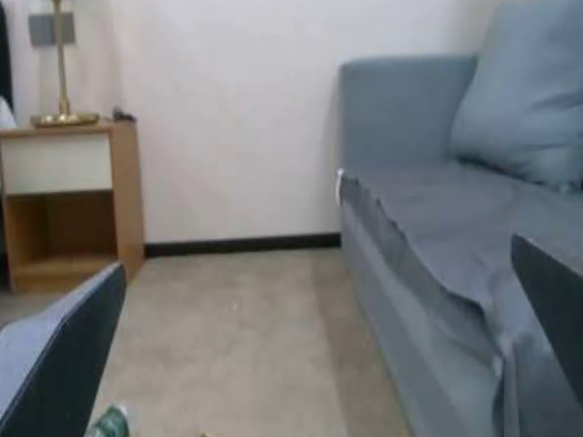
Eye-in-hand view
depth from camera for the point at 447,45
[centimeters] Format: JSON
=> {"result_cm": 196.0}
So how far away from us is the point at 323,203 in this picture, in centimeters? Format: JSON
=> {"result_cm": 203.3}
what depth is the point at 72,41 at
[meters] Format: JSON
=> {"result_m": 1.884}
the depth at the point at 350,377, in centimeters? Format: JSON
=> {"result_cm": 115.3}
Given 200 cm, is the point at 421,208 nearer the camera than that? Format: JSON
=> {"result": true}
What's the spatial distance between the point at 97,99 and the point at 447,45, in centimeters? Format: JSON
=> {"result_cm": 142.3}
